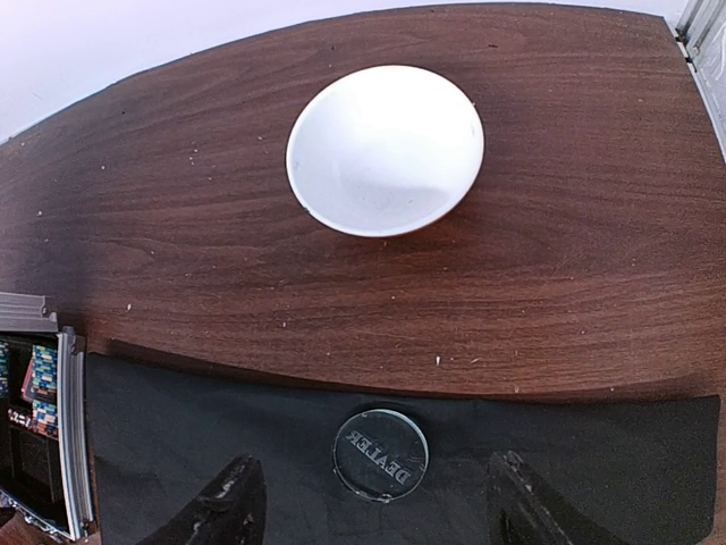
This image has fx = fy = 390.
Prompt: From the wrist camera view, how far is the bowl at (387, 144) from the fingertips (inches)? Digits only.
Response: 8.3

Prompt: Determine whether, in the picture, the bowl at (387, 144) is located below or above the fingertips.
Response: above

